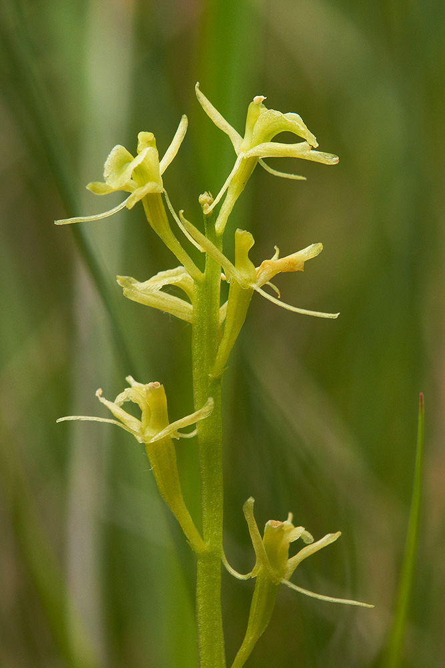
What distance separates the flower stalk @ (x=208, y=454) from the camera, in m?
0.074m
